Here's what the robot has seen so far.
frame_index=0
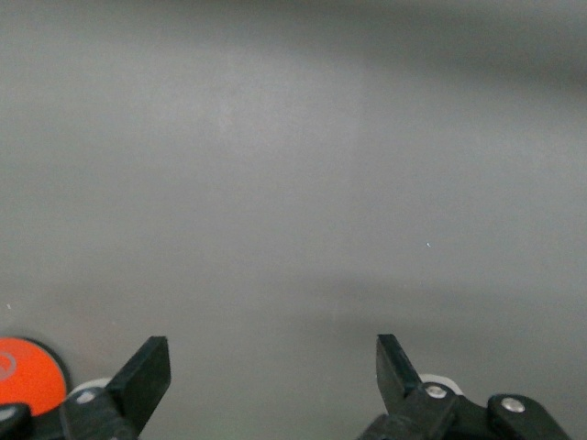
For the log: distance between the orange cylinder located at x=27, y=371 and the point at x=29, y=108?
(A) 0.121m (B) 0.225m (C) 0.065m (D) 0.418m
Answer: D
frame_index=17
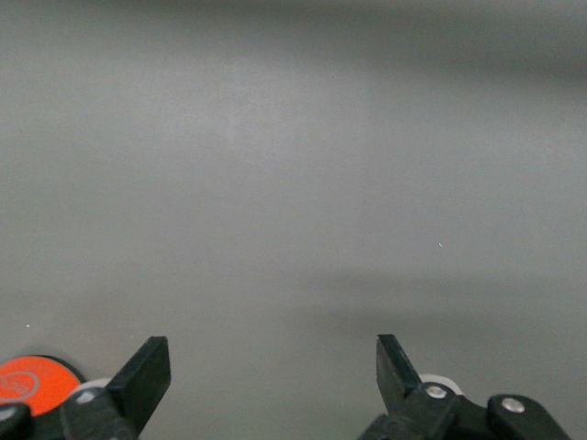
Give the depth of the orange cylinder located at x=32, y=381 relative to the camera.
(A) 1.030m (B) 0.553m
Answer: B
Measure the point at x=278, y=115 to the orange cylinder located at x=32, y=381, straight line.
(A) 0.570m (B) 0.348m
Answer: A
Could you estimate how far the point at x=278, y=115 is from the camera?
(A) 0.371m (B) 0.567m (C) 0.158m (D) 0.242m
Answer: B
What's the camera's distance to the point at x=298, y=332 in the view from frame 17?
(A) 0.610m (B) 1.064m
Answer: A
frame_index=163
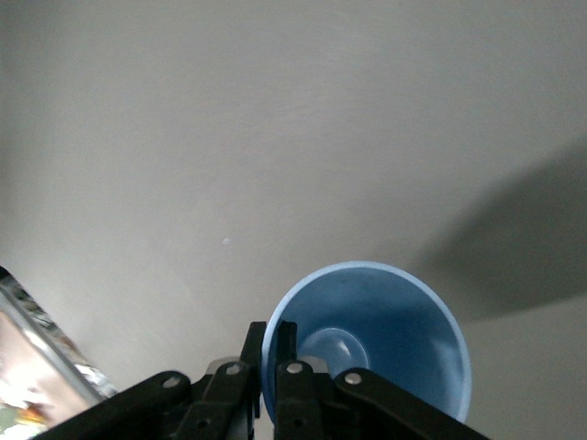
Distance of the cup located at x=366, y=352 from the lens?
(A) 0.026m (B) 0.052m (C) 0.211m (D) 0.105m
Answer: C
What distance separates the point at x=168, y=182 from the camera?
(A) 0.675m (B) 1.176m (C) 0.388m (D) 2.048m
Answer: C
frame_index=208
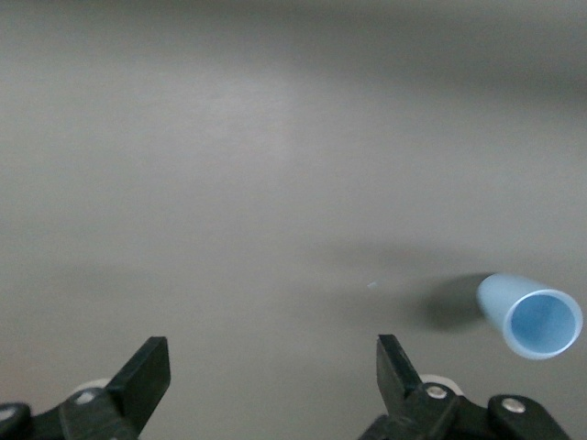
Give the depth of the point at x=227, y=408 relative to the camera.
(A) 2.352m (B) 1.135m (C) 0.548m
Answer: C
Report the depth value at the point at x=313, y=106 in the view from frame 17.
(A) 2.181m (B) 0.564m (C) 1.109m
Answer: B
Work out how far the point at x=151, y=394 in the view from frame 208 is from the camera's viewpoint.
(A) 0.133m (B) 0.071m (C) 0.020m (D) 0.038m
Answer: A
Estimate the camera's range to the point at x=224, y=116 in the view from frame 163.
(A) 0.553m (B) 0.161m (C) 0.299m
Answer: C
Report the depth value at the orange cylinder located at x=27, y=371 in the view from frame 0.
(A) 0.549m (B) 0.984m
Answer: A
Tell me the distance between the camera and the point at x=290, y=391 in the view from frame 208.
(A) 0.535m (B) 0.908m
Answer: A
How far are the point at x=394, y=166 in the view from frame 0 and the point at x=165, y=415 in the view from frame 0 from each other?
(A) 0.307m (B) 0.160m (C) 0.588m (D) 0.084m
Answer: C
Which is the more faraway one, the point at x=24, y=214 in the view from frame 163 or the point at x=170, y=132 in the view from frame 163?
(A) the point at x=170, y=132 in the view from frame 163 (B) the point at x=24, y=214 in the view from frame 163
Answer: B
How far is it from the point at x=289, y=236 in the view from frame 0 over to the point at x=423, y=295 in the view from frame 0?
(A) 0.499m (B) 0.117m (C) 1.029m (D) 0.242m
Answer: D
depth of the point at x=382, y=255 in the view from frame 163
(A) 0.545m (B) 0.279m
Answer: B
